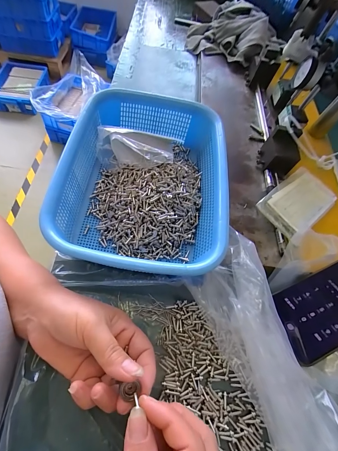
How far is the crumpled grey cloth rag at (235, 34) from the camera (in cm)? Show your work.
Edge pixels: (186, 34), (276, 34)
Real size ≈ 21.3 cm
Size in the image = 276 - 186 = 90 px
Focal length ≈ 220 px
Depth = focal length · real size / size in the image = 220 · 21.3 / 90 = 52.1 cm
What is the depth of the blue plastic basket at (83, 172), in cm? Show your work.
Edge pixels: (41, 204), (228, 203)
Real size ≈ 26.2 cm
Size in the image = √((228 - 41)² + (204 - 203)²) = 187 px
Depth = focal length · real size / size in the image = 220 · 26.2 / 187 = 30.8 cm
